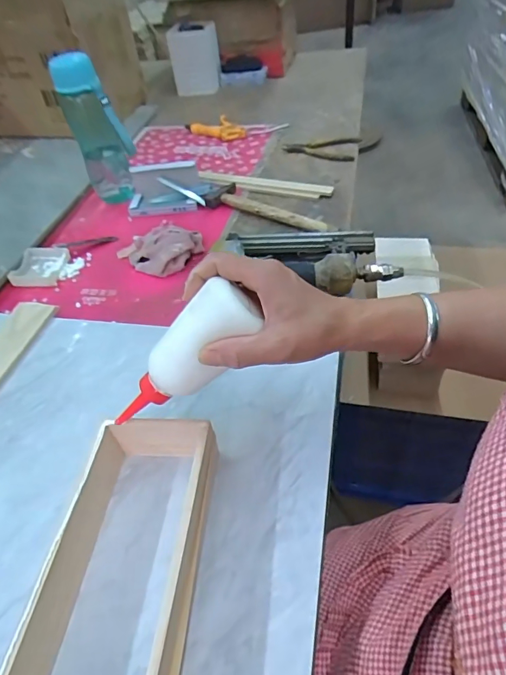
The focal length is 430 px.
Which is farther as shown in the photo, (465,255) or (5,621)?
(465,255)

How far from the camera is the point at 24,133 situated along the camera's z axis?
3.412 ft

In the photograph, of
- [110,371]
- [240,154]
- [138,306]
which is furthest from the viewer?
[240,154]

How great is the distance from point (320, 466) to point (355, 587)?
11.2 cm

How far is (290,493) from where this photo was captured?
385 mm

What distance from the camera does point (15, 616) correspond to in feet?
1.108

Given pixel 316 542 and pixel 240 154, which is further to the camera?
pixel 240 154

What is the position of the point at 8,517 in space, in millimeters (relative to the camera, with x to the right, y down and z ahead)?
(-221, 163, 389)

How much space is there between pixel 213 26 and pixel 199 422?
46.63 inches

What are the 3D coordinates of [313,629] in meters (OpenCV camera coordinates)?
(0.043, 0.210, 0.309)

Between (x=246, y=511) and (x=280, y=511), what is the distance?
0.030 metres

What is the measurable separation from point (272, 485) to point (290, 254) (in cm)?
33.6

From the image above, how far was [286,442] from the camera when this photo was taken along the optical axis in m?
0.419

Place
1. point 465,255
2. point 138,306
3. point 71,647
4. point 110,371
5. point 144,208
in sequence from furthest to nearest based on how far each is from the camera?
point 465,255 > point 144,208 > point 138,306 > point 110,371 > point 71,647

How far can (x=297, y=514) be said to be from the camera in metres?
0.372

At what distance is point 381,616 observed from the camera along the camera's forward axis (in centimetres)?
33.7

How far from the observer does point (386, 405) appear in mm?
756

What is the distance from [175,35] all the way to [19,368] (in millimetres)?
1026

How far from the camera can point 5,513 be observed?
1.283 feet

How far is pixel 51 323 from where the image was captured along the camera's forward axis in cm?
56.8

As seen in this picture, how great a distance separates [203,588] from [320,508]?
114 millimetres

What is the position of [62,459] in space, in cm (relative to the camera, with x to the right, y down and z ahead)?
(-18.8, 12.1, 42.6)

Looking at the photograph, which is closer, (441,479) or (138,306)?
(138,306)
